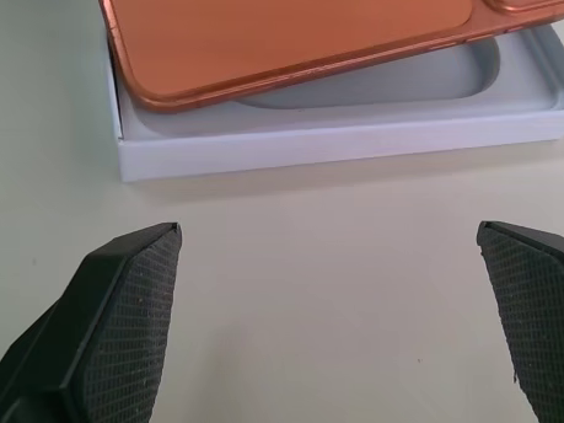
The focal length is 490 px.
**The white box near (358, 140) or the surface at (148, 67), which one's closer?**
The surface at (148, 67).

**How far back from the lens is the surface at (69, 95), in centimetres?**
Roughly 15.6 cm.

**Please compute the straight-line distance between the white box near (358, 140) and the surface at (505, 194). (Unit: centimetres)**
Roughly 6.3 cm.

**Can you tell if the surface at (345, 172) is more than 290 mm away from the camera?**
No.

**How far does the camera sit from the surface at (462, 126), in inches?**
Roughly 7.0 in.

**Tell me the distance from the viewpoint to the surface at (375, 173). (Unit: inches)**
Roughly 6.8 in.

